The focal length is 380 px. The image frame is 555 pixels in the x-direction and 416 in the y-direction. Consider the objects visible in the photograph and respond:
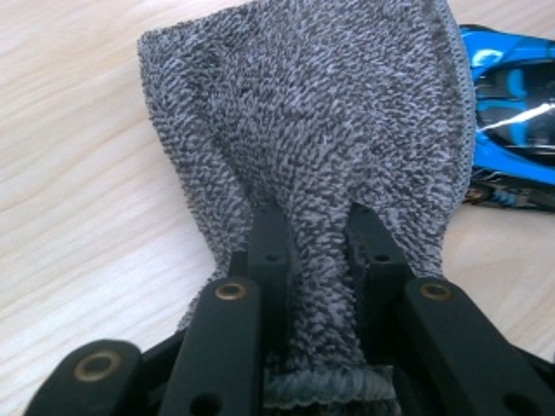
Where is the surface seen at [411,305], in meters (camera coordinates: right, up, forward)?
(0.024, -0.017, 0.067)

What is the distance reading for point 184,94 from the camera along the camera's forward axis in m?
0.113

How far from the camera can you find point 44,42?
168 millimetres

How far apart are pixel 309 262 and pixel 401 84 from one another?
0.209ft

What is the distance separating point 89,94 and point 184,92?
73 mm

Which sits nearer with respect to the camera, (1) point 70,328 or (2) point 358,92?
(2) point 358,92

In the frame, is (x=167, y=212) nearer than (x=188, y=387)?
No

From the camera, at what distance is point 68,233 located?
145mm

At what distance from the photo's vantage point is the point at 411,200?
0.098 m

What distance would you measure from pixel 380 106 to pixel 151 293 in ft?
0.338

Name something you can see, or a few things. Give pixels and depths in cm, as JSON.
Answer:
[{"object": "grey cloth", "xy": [316, 111], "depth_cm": 10.6}]

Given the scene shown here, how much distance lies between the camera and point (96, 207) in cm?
14.8

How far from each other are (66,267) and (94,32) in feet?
0.350

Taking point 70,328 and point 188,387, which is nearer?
point 188,387

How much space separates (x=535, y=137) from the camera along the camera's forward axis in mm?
131

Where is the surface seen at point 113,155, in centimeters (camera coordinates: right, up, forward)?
(-6.7, 2.2, 15.4)

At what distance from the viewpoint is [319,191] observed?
0.096 meters

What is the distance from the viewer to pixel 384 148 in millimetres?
103
